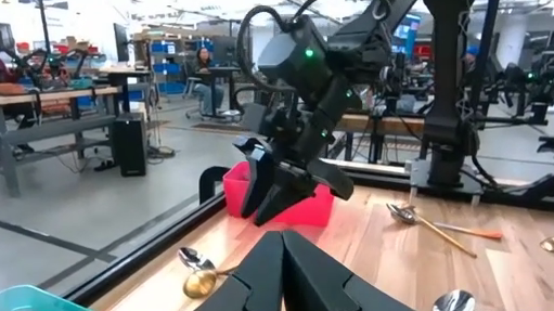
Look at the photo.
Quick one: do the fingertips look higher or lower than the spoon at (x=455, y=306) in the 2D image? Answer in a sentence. The fingertips are higher in the 2D image.
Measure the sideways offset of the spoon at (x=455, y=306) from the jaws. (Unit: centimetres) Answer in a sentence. For the fingers to line up with the spoon at (x=455, y=306), the hand should shift 20.0 cm to the right.
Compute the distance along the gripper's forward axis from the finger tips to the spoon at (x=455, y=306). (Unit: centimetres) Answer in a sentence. Looking down the gripper's axis, the fingertips are behind the spoon at (x=455, y=306) by 20.1 cm.
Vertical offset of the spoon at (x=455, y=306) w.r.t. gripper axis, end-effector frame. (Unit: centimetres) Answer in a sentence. Seen from the wrist camera, the spoon at (x=455, y=306) sits off the gripper axis vertically, at 18.4 cm down.
